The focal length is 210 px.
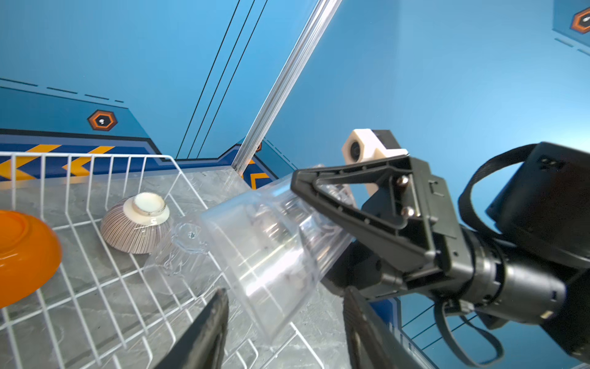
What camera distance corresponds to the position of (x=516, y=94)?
474 mm

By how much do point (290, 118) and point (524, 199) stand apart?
658 millimetres

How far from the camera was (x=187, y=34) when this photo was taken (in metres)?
0.422

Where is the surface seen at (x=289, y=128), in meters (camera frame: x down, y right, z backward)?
(-0.178, 0.006, -0.748)

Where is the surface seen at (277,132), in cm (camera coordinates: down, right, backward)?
(-17.1, -3.8, -77.1)

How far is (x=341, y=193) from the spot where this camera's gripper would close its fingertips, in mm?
74

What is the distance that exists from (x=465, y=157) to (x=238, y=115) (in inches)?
25.81

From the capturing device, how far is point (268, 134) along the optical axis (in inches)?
31.16

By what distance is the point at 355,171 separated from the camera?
134mm

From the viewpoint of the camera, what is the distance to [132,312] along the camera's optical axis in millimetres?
306

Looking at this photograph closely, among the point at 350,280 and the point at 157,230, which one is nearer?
the point at 350,280

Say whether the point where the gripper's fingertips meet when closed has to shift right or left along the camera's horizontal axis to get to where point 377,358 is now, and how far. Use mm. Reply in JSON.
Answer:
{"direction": "right", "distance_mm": 29}

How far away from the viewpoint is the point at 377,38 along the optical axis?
58.9cm

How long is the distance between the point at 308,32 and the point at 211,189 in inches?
21.33

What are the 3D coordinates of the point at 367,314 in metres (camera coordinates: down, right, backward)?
(0.045, 0.029, -0.075)

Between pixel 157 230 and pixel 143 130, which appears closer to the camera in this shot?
pixel 157 230

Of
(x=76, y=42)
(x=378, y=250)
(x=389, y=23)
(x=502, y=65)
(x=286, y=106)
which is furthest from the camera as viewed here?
(x=286, y=106)

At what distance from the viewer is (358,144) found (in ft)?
0.694

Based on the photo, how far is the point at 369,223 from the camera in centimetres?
11.4

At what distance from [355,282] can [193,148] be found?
0.603m

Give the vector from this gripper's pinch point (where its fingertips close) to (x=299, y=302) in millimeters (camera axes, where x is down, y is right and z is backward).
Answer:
(14, 7, -24)

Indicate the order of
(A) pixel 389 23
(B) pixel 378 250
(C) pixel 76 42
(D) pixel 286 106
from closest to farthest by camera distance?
(B) pixel 378 250 → (C) pixel 76 42 → (A) pixel 389 23 → (D) pixel 286 106

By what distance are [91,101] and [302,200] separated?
46.3 cm

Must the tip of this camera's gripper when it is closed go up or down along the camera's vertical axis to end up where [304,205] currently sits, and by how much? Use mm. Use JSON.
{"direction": "up", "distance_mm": 37}

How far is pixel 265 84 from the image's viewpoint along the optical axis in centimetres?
68.6

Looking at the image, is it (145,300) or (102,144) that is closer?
(145,300)

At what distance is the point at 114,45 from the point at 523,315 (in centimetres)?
58.5
